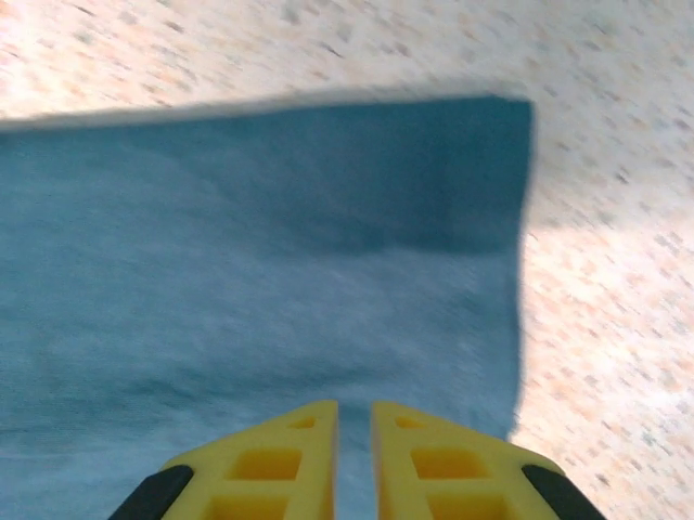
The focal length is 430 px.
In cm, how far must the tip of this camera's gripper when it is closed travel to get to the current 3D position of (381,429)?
1.9

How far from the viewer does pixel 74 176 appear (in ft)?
0.443

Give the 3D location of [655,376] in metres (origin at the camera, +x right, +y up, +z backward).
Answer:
(0.109, -0.040, -0.149)

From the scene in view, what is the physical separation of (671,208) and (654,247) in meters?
0.013

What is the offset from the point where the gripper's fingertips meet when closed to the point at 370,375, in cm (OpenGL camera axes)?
(0.6, -0.5, -5.8)

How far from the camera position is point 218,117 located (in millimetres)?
130

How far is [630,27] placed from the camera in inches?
4.76

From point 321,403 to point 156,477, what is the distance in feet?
0.115

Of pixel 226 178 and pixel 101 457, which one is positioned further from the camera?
pixel 101 457

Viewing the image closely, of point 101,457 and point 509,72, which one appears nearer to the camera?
point 509,72

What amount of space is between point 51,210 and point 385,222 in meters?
0.110

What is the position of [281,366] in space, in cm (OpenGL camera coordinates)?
(-2.4, -3.6, -15.1)

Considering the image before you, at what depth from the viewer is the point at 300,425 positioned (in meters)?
0.079

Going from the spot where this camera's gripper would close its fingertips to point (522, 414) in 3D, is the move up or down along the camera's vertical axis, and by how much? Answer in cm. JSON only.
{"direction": "down", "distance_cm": 2.0}

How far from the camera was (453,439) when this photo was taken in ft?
0.233

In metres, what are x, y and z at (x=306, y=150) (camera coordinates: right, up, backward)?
(-0.013, 0.035, -0.131)

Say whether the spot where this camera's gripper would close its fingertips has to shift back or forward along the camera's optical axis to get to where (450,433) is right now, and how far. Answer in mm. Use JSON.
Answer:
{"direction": "back", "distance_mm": 20}

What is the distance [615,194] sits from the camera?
133mm

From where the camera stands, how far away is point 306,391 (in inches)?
6.02

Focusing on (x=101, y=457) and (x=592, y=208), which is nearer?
(x=592, y=208)

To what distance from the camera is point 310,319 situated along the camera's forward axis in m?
0.146

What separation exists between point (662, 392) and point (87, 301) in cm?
20.6

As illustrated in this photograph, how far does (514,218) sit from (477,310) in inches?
1.30

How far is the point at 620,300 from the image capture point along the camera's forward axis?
14.2 cm
